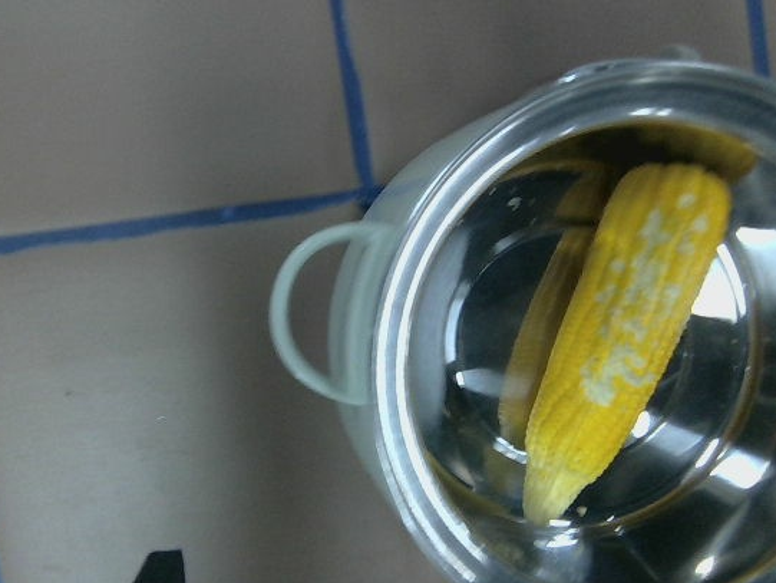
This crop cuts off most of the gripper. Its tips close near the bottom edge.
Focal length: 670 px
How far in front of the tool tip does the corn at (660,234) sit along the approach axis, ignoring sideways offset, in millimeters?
roughly 140 mm
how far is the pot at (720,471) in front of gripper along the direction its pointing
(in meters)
roughly 0.175 m
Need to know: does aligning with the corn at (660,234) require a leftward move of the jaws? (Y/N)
N
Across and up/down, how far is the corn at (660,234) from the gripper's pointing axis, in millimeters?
right by 130 mm, up by 81 mm
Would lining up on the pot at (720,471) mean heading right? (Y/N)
Y
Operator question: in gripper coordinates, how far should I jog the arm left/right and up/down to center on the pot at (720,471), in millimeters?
right by 184 mm, down by 37 mm
